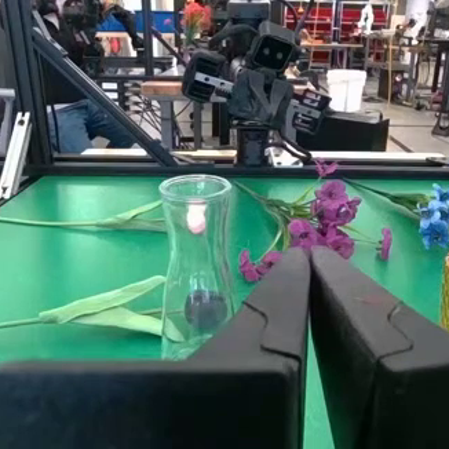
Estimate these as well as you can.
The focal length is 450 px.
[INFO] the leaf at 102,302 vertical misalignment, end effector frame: 13.8 centimeters down
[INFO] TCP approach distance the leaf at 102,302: 19.3 centimeters
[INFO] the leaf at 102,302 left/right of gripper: left
